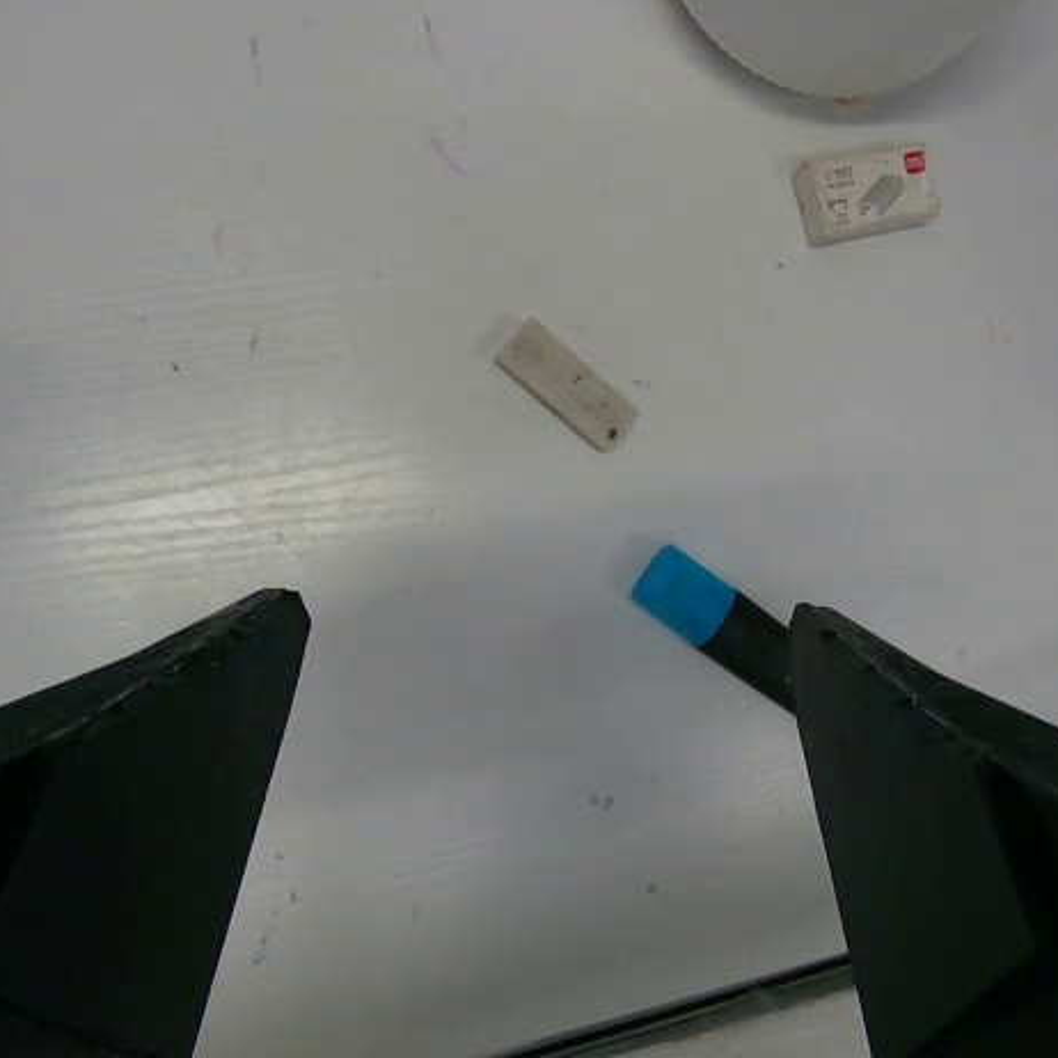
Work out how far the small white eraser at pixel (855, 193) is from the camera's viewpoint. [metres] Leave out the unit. 0.354
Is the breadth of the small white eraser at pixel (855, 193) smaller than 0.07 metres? Yes
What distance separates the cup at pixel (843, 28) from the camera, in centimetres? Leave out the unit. 30.0
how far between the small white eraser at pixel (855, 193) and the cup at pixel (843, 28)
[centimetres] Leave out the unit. 6.8
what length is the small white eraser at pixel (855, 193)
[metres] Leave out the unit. 0.055
